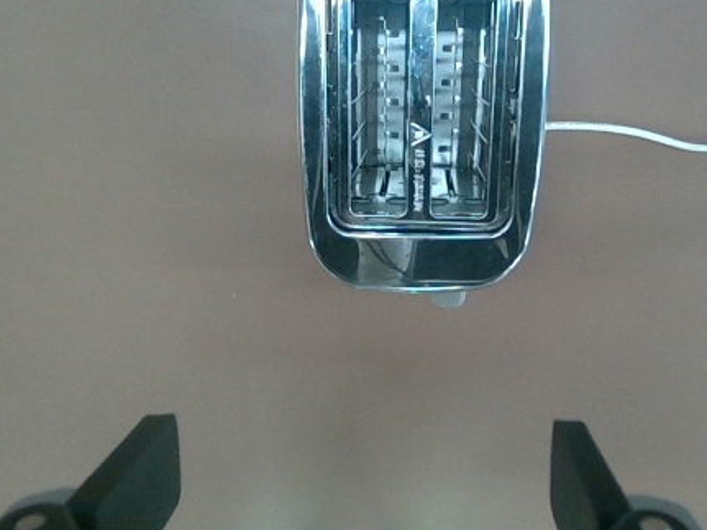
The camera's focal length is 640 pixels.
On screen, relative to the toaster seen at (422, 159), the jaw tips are lower.
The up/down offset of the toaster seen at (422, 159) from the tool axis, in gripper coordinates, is 0.059 m up.
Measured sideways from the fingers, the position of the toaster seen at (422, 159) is 0.019 m right.
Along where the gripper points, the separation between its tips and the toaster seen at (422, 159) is 0.247 m.
